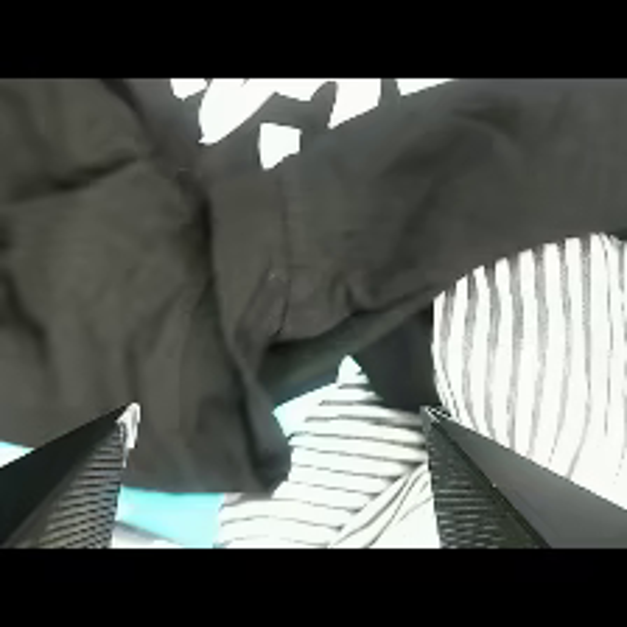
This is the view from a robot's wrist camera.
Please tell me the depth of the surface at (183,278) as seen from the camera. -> 322mm
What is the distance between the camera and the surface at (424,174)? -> 316mm
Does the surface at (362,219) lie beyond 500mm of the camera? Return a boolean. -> false
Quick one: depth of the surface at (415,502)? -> 327mm
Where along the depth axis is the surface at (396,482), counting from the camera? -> 328mm
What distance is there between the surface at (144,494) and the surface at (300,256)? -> 148mm
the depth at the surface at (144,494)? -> 335mm
